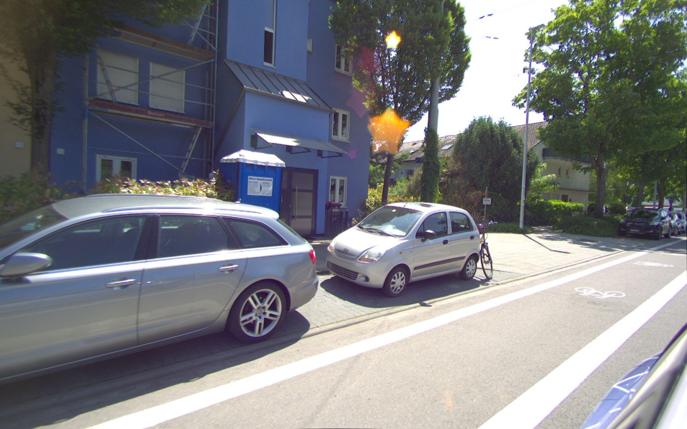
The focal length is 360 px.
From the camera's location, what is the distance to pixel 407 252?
19.6 feet

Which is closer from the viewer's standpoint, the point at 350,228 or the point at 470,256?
the point at 350,228

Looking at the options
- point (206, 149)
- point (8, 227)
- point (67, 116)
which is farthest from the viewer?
point (206, 149)

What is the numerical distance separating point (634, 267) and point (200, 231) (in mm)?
11009

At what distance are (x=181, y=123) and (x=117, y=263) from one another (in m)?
8.60

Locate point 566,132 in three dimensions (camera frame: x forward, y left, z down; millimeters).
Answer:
(20386, -13051, -4304)

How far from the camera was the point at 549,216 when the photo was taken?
83.4 feet

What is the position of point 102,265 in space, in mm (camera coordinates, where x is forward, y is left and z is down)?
(2974, 1976, 444)

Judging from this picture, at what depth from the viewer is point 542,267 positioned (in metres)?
9.45

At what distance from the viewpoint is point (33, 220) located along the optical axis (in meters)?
3.11

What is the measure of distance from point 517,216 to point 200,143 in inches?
745

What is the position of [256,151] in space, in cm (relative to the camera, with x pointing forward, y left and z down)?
(839, 195, -134)

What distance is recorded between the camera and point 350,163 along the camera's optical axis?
604 inches

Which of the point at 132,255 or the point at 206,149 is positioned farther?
the point at 206,149

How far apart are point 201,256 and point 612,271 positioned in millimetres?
9981

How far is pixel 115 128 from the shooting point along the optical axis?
387 inches

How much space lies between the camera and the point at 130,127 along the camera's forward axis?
10044 millimetres

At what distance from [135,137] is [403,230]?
8.26 metres

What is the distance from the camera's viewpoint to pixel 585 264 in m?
10.2

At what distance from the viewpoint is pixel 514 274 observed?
815 cm

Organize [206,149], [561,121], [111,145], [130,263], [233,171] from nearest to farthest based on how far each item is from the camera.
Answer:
[130,263] < [233,171] < [111,145] < [206,149] < [561,121]

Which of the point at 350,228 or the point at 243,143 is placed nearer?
the point at 350,228

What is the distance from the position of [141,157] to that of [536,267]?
11.3m
